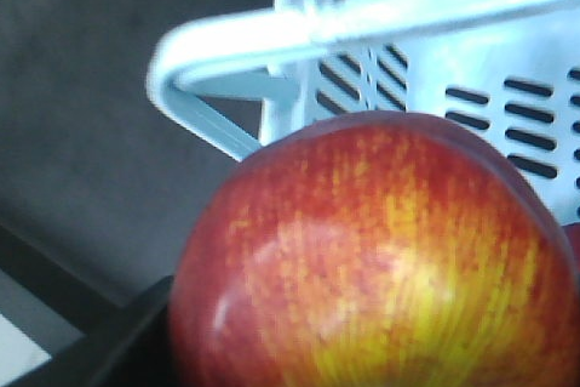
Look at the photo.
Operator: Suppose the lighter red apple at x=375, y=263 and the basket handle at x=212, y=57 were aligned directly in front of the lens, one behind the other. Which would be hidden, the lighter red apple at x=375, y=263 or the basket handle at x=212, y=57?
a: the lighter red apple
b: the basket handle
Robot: b
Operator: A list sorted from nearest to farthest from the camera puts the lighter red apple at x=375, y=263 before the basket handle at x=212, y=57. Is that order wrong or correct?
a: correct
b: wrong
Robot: a
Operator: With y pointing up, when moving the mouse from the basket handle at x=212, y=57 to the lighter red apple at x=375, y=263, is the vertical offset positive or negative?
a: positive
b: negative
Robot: b
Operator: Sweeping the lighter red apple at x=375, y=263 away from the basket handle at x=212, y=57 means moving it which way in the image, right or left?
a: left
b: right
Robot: b
